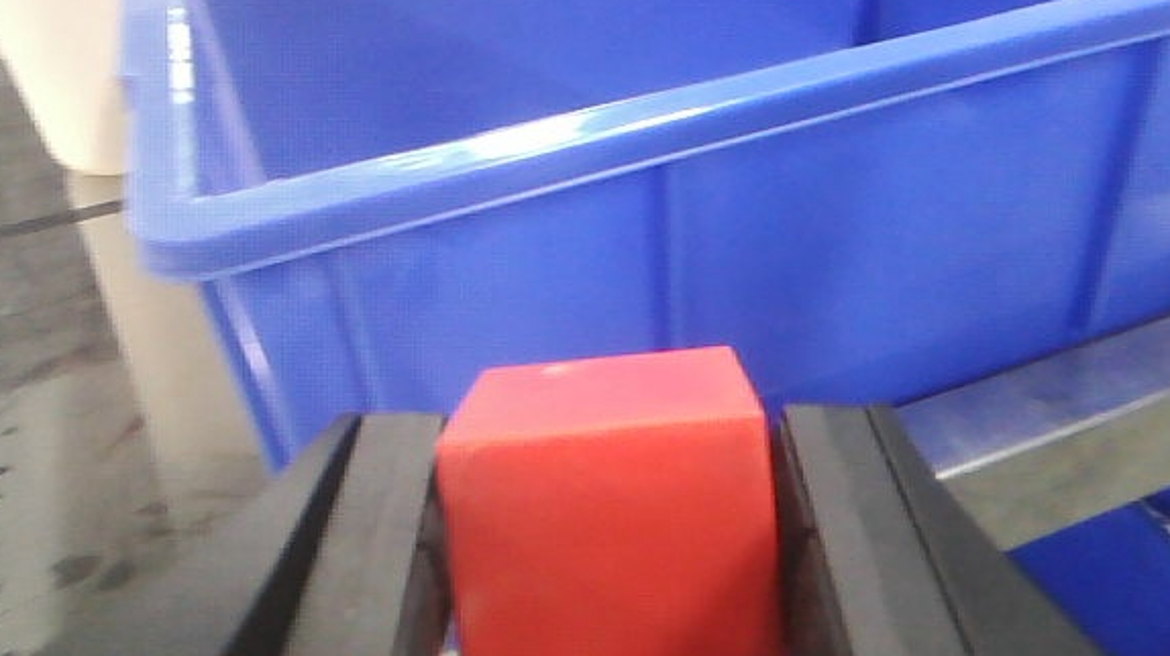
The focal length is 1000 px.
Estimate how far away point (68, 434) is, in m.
0.434
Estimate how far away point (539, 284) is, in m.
0.312
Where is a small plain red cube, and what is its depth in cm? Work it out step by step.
Pixel: (608, 485)
Edges: (451, 566), (775, 536)
Size in pixels = √((775 − 451)² + (566 − 536)²) = 325 px
Actual size ≈ 3.4 cm
Distance from the camera = focal length × actual size / size in pixels = 1000 × 3.4 / 325 = 10.5 cm
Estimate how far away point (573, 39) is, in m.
0.629
